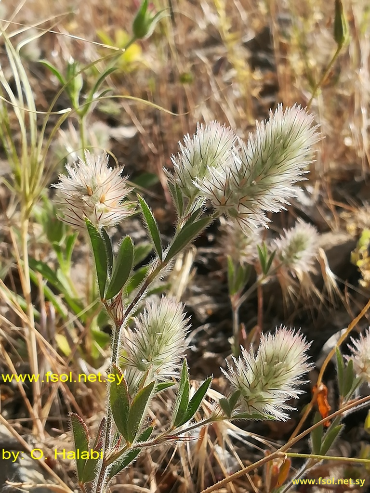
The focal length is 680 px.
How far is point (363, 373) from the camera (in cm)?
14.5
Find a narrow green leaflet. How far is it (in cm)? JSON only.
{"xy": [99, 255], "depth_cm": 12.1}
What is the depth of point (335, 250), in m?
0.230
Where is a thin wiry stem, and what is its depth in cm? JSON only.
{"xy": [31, 328], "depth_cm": 16.3}
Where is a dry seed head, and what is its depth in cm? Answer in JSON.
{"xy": [263, 169], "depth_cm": 11.9}
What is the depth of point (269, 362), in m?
0.128
